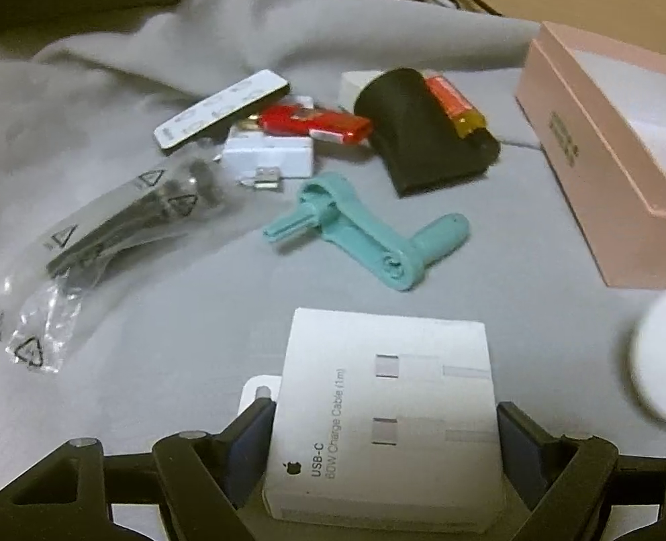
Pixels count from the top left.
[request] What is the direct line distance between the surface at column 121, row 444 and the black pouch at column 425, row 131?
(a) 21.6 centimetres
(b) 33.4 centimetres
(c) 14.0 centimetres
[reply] (a)
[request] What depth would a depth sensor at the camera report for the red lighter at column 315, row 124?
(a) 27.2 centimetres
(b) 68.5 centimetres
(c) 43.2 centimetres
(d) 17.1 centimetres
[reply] (a)
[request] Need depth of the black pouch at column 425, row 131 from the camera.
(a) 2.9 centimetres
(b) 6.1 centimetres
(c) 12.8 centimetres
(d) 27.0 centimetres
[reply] (d)
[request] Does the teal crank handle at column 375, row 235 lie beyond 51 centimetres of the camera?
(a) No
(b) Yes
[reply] (a)
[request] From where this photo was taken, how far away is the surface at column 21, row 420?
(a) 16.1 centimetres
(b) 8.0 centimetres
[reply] (a)
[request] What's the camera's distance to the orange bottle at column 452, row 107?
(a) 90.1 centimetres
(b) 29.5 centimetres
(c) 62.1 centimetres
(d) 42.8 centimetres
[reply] (b)
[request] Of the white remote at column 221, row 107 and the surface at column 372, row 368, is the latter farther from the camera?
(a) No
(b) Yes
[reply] (a)
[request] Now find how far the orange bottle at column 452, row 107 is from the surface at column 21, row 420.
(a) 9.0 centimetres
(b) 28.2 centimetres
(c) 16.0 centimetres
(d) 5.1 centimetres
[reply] (b)
